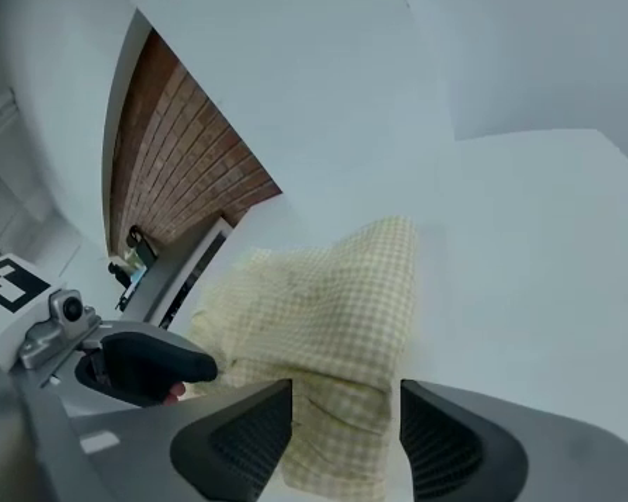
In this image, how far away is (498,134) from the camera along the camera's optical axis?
254 mm

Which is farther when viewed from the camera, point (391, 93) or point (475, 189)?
point (391, 93)

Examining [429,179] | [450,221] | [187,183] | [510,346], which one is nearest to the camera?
[510,346]

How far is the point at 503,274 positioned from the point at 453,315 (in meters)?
0.063

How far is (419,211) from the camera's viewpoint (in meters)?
0.244

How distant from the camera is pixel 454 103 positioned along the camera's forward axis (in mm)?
260

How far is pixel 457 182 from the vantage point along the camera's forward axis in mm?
239

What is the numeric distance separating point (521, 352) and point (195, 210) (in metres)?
1.446

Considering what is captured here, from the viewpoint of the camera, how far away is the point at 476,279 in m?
0.161

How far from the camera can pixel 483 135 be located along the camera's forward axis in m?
0.270

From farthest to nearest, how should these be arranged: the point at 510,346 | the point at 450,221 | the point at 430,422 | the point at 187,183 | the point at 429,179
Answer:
the point at 187,183 > the point at 429,179 > the point at 450,221 > the point at 510,346 > the point at 430,422

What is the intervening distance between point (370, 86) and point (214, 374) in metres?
0.428

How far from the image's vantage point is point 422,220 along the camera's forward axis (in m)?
0.235

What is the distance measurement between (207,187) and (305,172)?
74.2 cm

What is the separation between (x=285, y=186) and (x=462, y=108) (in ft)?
1.372

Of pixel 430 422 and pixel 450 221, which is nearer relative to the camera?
pixel 430 422

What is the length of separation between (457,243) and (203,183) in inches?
43.58

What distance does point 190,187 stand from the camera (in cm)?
106.5

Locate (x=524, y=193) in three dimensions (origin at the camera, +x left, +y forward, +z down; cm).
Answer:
(-23.1, 16.8, -7.4)

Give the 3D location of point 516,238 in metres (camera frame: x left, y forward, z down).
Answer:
(-0.198, 0.155, -0.019)

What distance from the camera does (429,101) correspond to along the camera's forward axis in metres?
0.269

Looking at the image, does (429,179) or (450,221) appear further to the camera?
(429,179)

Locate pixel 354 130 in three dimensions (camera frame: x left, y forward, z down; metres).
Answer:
(-0.069, 0.362, -0.223)
